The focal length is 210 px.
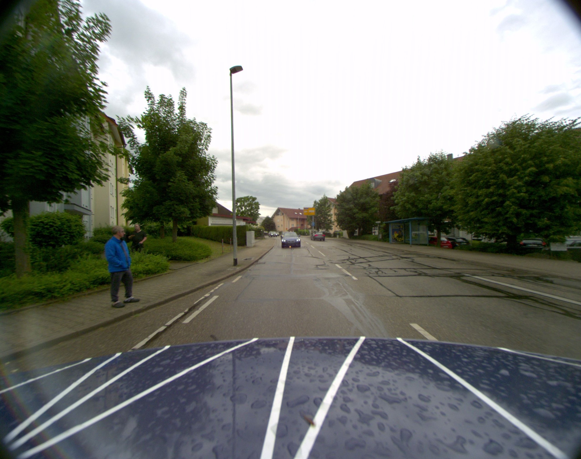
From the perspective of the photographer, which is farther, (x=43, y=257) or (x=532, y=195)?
(x=532, y=195)

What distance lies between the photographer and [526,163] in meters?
9.82

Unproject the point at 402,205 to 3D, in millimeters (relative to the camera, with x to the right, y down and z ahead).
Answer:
(9783, -2037, 18079)

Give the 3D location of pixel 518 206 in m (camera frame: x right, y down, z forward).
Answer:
(11.17, -1.12, 10.09)

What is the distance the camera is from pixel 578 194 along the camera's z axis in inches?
354

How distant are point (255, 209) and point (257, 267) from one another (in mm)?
47251

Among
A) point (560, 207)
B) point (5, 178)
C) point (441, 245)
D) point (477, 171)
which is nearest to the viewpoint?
point (5, 178)

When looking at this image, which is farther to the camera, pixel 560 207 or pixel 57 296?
pixel 560 207

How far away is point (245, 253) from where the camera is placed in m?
15.2

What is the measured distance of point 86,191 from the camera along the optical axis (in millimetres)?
5837

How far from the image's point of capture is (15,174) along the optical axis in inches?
169

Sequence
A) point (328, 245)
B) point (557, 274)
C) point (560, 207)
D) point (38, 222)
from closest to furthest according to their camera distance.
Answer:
point (38, 222), point (557, 274), point (560, 207), point (328, 245)

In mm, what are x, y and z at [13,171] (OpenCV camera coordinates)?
(-5709, -1178, 4375)

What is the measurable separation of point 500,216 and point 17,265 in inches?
727

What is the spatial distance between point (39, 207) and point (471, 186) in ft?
61.5

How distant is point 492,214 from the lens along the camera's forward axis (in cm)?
1141

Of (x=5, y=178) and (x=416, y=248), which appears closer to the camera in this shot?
(x=5, y=178)

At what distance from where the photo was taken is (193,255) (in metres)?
10.5

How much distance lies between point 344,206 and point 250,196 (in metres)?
29.3

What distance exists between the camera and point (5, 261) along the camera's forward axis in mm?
5681

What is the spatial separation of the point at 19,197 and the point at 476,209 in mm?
18121

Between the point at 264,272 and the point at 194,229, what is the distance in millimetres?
32135

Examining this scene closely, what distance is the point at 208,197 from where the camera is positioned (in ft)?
37.3
